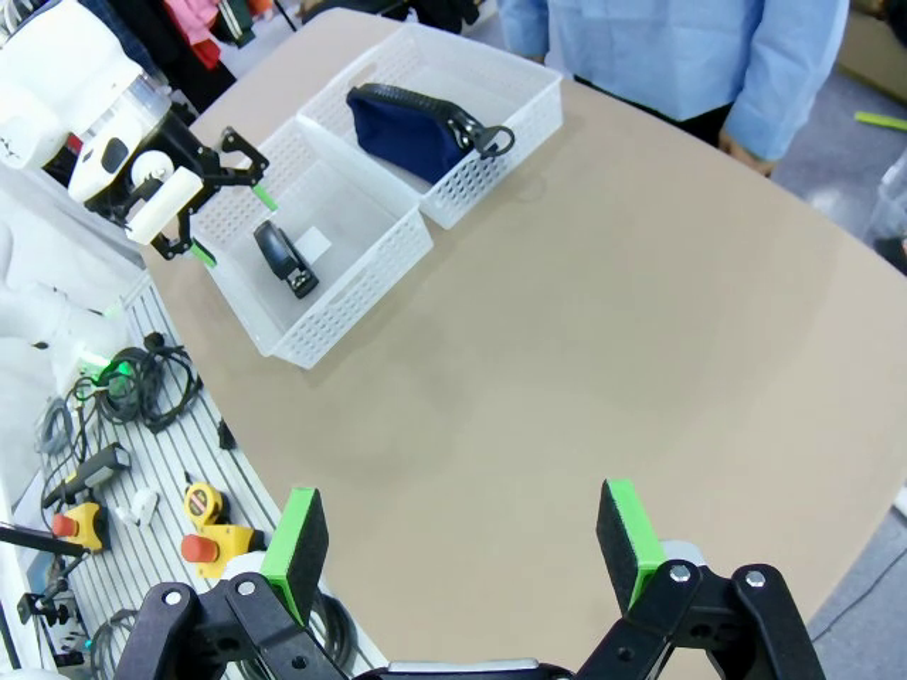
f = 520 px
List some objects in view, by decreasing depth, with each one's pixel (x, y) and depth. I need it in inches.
1. white paper piece: [312, 244]; 24.0 in
2. white plastic basket: [495, 87]; 23.3 in
3. white plastic basket: [360, 228]; 23.3 in
4. dark blue pencil case: [415, 132]; 21.3 in

